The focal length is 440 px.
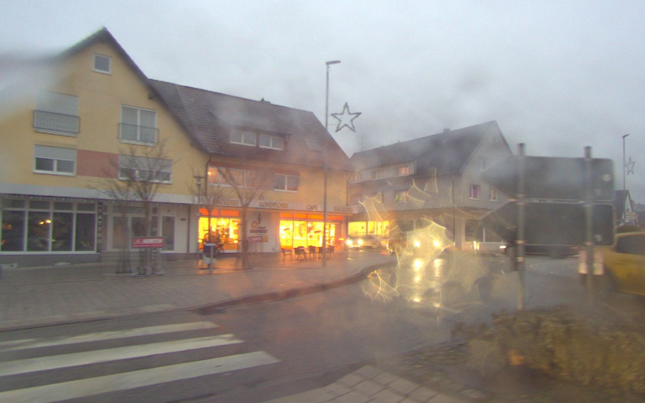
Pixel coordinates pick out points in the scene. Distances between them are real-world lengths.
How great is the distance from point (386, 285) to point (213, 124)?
2237cm

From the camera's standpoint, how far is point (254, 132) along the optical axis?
101ft

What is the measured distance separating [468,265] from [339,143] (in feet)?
69.5

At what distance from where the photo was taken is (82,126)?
78.8ft

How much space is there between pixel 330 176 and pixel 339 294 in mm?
24558

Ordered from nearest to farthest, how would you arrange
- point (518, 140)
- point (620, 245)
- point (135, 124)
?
point (518, 140), point (620, 245), point (135, 124)

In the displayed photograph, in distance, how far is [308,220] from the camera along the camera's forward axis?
32418mm

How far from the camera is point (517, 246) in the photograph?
4.67m

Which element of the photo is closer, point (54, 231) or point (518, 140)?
point (518, 140)

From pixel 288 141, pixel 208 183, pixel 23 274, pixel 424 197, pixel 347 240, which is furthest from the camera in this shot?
pixel 424 197

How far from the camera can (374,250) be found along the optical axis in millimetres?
31993

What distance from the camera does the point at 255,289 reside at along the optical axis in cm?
926

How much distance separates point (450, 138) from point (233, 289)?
136 feet

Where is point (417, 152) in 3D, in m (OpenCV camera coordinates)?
(10.20, -4.95, 46.94)

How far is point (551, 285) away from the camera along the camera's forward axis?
10829 millimetres

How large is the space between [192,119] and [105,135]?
6.16 m

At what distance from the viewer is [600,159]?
481 cm

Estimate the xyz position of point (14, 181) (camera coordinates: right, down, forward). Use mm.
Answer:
(-14982, -943, 21012)

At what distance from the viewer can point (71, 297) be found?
855 cm

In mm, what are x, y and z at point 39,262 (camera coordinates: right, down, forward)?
(-14802, 3040, 22440)

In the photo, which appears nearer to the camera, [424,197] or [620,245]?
[620,245]

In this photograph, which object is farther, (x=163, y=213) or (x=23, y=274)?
(x=163, y=213)

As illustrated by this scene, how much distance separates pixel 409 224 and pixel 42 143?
111 ft
